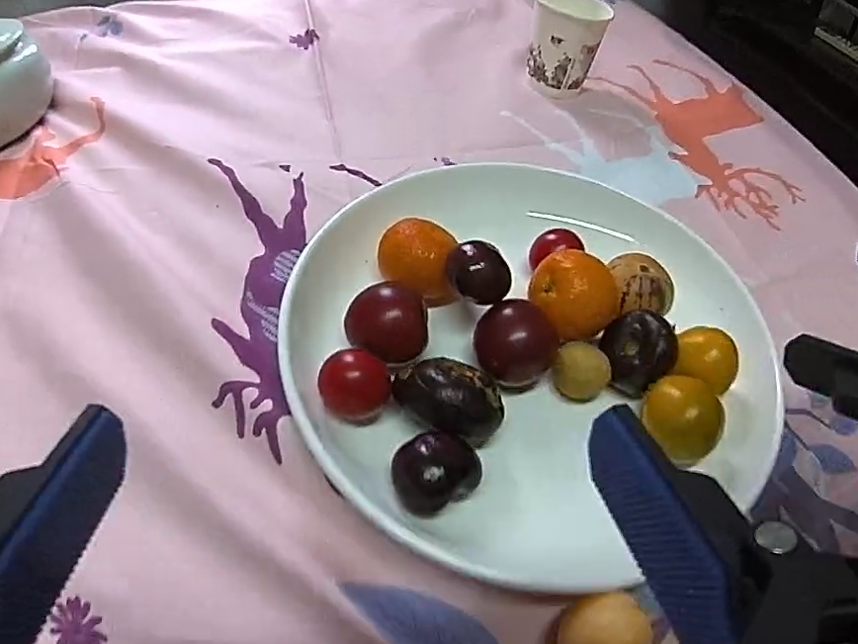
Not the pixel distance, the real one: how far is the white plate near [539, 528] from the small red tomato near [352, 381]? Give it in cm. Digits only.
10
